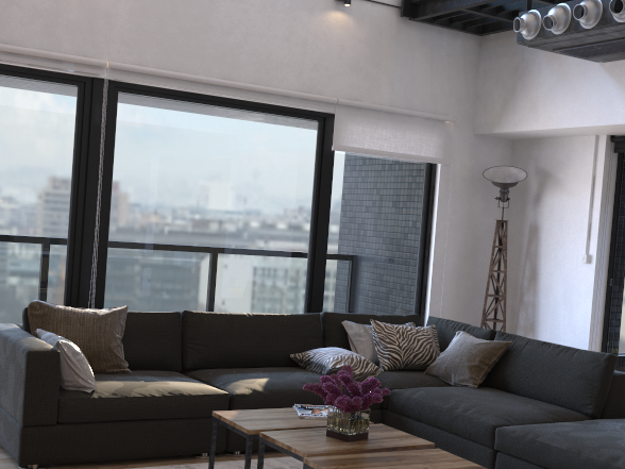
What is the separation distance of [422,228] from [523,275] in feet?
2.89

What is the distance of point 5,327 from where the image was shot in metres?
5.18

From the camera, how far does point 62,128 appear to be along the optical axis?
19.0ft

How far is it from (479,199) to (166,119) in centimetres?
257

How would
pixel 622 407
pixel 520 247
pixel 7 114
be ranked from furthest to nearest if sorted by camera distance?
pixel 520 247 → pixel 7 114 → pixel 622 407

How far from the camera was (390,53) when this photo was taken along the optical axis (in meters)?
6.81

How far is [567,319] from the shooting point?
6766 mm

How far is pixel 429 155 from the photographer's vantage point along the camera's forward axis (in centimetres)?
702

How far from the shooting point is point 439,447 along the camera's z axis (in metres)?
4.96

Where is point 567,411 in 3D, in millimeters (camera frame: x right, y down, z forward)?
(1377, 955, 5012)

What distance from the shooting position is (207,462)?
192 inches

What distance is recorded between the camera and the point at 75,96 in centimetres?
582

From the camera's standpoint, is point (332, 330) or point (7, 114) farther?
point (332, 330)

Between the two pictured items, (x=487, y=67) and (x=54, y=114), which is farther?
(x=487, y=67)

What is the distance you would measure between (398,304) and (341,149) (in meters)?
1.28

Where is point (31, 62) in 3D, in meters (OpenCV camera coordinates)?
(-1.63, -1.00, 5.59)

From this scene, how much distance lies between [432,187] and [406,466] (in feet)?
12.3

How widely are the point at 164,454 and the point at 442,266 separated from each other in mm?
3035

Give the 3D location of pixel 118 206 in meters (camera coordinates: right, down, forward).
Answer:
(-1.21, -0.17, 5.98)

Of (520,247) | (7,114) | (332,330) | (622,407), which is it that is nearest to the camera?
(622,407)

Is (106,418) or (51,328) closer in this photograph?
(106,418)

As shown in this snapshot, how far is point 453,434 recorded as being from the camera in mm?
4904

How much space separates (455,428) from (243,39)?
293 centimetres
